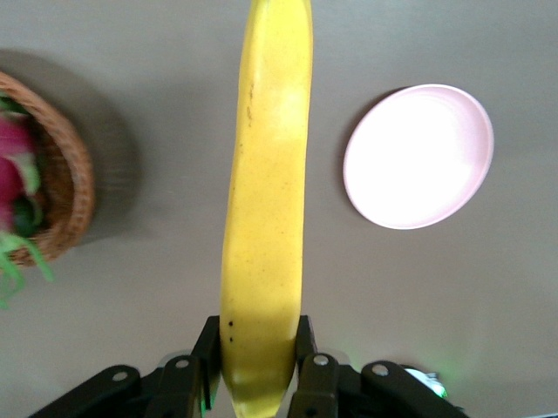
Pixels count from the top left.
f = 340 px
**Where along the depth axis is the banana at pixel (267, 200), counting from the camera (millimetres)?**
135 millimeters

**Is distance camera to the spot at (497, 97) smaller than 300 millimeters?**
nope

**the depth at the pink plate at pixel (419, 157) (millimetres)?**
450 millimeters

